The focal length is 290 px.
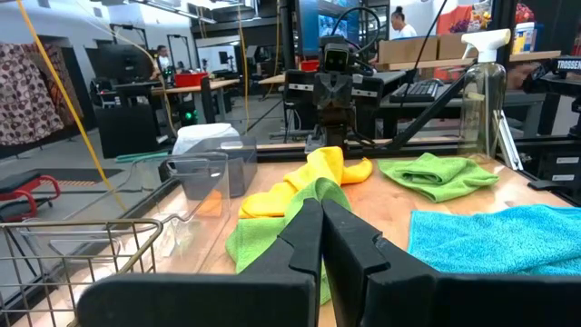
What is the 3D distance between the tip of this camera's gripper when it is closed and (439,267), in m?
0.287

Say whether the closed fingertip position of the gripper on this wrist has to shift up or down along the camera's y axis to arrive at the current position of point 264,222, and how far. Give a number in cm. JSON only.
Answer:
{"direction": "down", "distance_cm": 5.4}

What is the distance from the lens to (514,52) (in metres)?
2.135

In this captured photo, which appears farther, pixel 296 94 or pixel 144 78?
pixel 144 78

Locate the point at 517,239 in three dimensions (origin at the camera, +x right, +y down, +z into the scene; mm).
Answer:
(281, 91, 364)

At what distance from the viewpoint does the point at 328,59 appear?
589 millimetres

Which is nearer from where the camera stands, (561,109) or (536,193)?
(536,193)

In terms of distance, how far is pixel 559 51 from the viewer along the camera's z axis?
2.206m

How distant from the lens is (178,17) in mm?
5738

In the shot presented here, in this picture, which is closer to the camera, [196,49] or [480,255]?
[480,255]

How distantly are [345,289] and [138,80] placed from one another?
16.257 ft

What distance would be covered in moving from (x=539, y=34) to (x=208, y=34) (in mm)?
5323

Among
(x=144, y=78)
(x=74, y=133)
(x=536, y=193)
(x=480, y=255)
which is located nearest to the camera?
(x=480, y=255)

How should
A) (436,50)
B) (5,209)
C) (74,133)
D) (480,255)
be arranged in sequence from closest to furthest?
(480,255) < (436,50) < (5,209) < (74,133)

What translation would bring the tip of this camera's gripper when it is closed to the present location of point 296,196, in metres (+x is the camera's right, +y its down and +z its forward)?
(-0.005, 0.023, 0.306)

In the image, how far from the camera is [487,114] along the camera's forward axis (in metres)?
0.631

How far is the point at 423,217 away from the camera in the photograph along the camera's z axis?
0.449 m

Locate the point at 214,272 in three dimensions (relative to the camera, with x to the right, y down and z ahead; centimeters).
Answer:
(-10.0, 13.5, 37.4)

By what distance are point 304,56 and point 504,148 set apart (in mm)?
845

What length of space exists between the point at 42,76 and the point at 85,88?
0.722 m

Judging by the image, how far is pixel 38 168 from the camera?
4.116m

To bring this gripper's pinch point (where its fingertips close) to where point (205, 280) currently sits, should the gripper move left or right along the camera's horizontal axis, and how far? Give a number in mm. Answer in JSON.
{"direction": "left", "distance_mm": 20}

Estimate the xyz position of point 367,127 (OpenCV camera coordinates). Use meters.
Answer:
(0.294, -0.154, 1.167)

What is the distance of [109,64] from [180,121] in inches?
52.59

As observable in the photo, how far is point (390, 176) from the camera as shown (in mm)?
597

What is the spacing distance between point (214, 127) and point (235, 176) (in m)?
2.084

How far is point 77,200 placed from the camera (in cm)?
291.7
